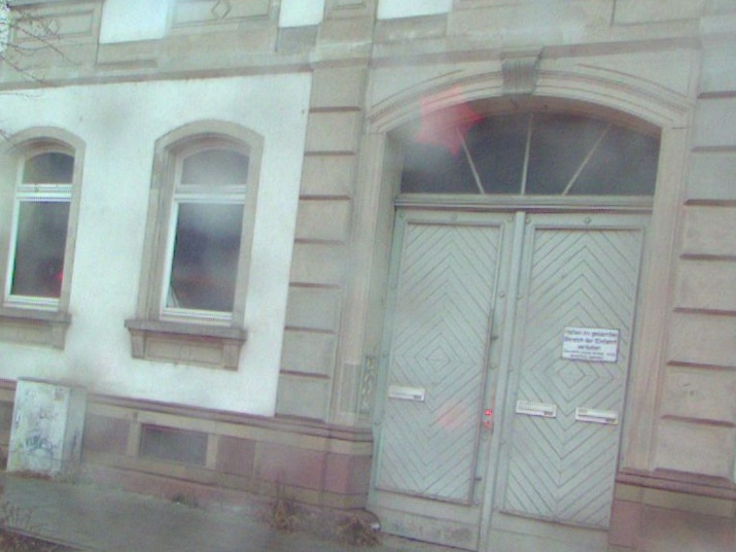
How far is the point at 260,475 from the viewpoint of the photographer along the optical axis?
10.1 meters

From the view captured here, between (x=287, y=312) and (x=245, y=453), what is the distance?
57.1 inches

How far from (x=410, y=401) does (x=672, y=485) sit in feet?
8.65

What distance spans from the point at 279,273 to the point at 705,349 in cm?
407

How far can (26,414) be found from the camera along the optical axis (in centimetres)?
1103

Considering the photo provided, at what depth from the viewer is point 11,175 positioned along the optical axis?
12209mm

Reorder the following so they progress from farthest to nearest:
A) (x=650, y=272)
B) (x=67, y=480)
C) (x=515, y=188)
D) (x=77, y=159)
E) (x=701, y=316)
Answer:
1. (x=77, y=159)
2. (x=67, y=480)
3. (x=515, y=188)
4. (x=650, y=272)
5. (x=701, y=316)

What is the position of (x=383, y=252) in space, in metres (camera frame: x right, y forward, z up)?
(0.12, 10.20, 0.21)

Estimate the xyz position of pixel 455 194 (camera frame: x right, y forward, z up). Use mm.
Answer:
(813, 10220, 747)

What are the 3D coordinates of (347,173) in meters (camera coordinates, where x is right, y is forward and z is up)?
(-0.23, 10.17, 0.95)

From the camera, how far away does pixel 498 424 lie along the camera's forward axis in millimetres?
9715

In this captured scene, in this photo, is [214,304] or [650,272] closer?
[650,272]

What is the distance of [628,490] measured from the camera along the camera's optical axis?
28.5 ft

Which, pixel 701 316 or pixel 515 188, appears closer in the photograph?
pixel 701 316

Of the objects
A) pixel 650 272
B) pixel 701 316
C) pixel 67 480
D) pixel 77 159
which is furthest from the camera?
pixel 77 159

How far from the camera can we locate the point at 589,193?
32.0ft

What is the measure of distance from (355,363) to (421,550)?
6.02ft

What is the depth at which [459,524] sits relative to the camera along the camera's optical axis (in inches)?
382

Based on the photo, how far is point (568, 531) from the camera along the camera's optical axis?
9.30 meters

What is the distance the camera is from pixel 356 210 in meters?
10.1

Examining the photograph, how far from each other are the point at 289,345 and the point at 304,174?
164 centimetres

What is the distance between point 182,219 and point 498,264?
365 cm

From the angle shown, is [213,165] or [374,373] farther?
[213,165]
